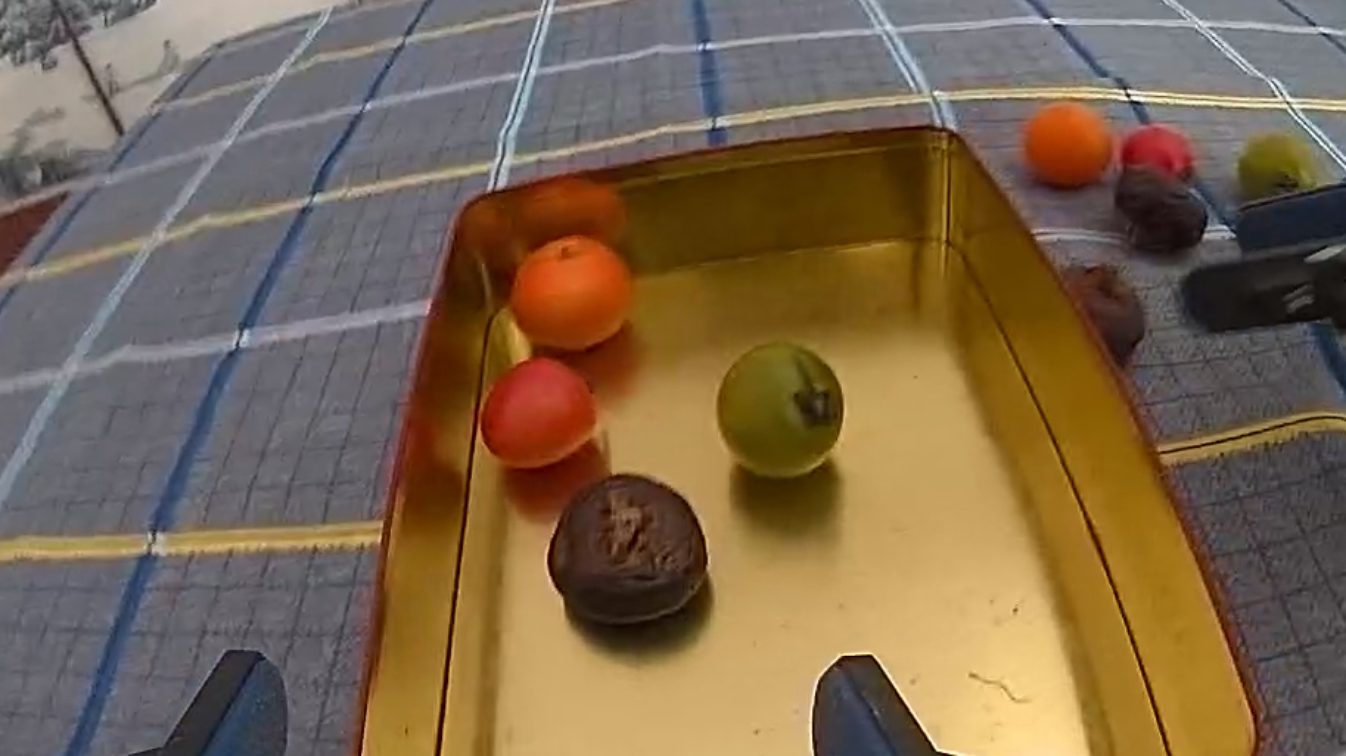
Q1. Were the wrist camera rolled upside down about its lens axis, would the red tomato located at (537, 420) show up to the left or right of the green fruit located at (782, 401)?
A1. right

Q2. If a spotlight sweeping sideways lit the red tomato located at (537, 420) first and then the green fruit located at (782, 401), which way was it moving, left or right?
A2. right

